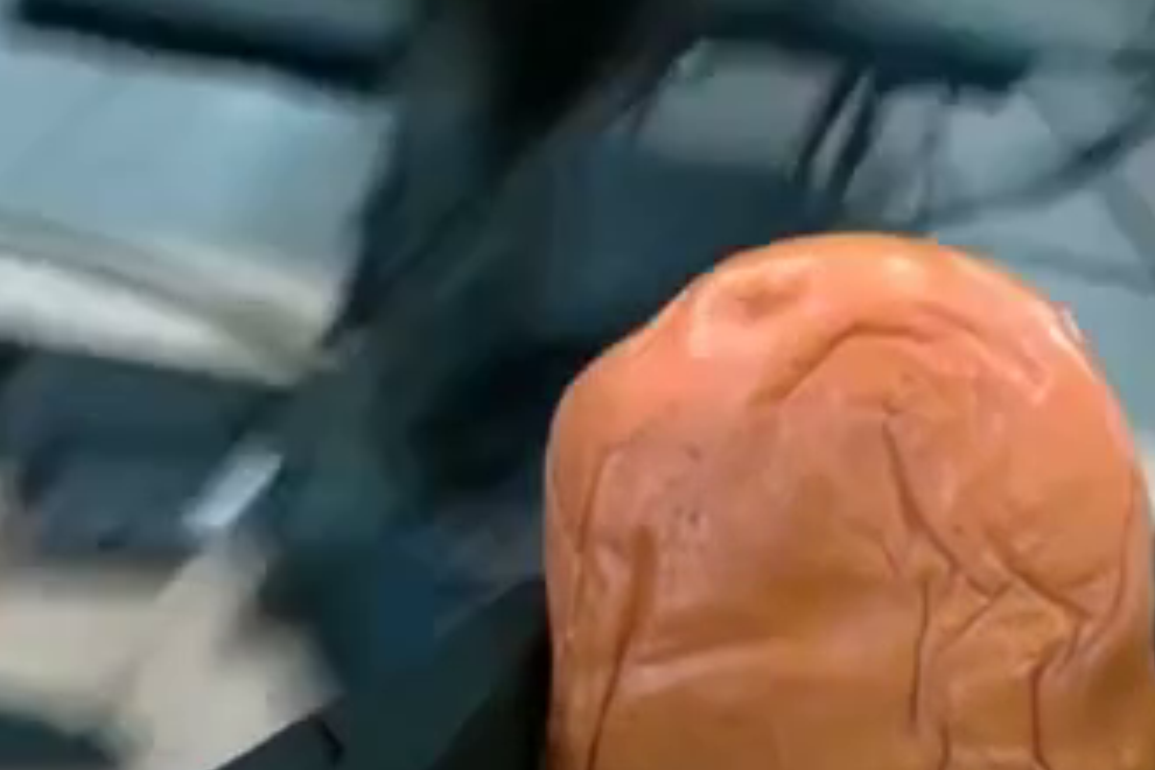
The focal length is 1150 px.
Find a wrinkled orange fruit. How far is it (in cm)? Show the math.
Location: (859, 638)
Endpoints: (551, 644), (1153, 644)
Span in pixels = 1153 - 551 = 602 px
Physical span: about 4.6 cm
Distance from the camera = focal length * physical span / span in pixels = 1150 * 4.6 / 602 = 8.8 cm
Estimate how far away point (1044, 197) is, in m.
3.075
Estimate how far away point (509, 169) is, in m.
0.217
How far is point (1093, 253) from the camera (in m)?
2.856
